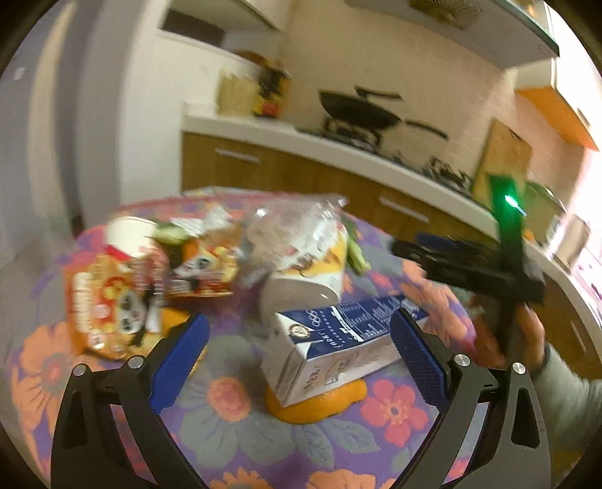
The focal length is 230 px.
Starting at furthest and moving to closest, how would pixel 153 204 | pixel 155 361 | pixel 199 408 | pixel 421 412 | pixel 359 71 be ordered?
pixel 359 71, pixel 153 204, pixel 421 412, pixel 199 408, pixel 155 361

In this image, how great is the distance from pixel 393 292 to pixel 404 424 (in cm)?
18.4

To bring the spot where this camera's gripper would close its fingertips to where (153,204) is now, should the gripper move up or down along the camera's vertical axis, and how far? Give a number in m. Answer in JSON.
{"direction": "up", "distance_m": 0.112}

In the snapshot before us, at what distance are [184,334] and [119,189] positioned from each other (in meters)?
0.610

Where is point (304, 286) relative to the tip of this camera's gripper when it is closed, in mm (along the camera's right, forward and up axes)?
(3, 56, 4)

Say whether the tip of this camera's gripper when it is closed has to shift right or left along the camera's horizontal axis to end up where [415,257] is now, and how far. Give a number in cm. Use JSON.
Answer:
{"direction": "right", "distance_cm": 11.8}

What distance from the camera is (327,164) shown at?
1.846 ft

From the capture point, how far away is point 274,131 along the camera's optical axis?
0.541 metres

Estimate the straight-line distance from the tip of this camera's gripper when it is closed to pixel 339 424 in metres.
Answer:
0.121

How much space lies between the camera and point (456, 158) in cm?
89.7

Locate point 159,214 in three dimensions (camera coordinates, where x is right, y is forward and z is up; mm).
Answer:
(-227, 320, 56)

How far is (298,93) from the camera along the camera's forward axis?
0.960 meters

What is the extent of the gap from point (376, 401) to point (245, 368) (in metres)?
0.125

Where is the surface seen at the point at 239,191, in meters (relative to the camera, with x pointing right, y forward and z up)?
(-0.122, 0.435, 0.113)

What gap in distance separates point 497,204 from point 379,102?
101.5 cm

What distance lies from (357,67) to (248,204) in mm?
952

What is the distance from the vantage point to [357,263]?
12.46 inches

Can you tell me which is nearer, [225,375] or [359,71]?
[225,375]

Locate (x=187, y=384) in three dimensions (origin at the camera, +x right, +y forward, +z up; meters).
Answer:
(-0.095, 0.152, -0.113)

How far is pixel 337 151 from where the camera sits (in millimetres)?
528

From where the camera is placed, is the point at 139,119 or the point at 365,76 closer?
the point at 139,119

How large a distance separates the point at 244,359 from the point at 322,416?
0.085 m

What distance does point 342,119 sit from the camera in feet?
2.412

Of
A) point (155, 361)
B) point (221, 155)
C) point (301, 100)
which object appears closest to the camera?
point (155, 361)

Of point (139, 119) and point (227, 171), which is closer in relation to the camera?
point (139, 119)

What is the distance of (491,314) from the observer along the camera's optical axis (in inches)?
6.27

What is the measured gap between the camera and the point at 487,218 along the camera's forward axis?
47.9 centimetres
